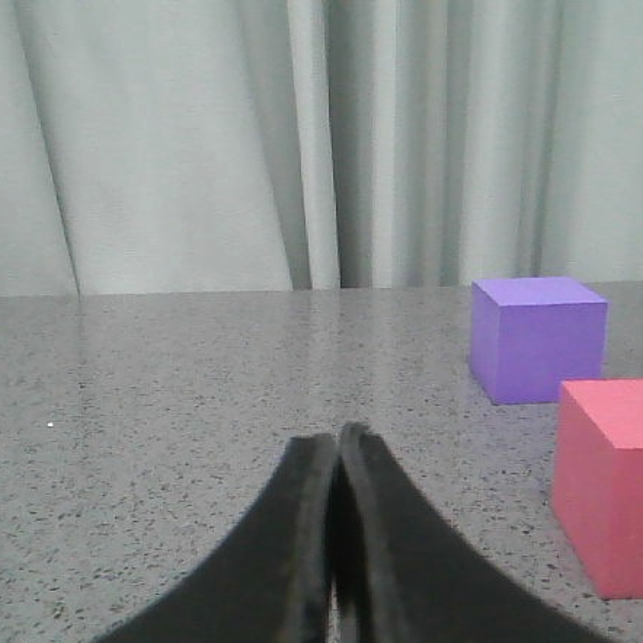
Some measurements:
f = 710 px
For a two-finger grasp, how wide is the purple block? (Unit: cm) No need to be exact. Tell me briefly. 8 cm or so.
